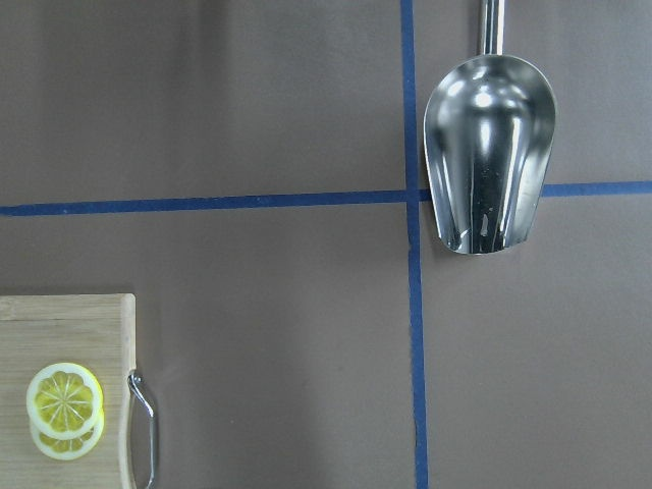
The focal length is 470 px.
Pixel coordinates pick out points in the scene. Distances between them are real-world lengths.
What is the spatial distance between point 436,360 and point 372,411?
2.61 inches

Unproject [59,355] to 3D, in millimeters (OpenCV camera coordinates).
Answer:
(-212, 89, 372)

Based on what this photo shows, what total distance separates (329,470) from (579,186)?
0.31 metres

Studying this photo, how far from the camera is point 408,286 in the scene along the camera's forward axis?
1.262 feet

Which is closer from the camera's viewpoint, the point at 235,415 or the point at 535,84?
the point at 535,84

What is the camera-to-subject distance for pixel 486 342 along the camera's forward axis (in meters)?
0.38

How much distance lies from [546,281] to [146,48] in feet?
1.26

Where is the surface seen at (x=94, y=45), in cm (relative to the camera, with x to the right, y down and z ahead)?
(-19.7, -16.7, 39.8)

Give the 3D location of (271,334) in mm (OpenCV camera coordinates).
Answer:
(-46, 75, 386)

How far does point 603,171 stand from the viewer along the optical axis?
38.2cm

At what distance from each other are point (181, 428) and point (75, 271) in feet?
0.51

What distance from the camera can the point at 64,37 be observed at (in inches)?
15.70

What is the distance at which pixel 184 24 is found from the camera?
39.6 centimetres

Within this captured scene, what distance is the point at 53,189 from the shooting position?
1.294 feet

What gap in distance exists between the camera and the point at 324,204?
0.39 m

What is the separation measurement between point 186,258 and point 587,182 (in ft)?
1.09

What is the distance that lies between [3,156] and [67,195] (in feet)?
0.21

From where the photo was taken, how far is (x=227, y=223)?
15.36 inches

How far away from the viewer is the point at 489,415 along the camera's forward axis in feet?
1.24

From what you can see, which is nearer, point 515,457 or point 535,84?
point 535,84

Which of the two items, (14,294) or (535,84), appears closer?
(535,84)
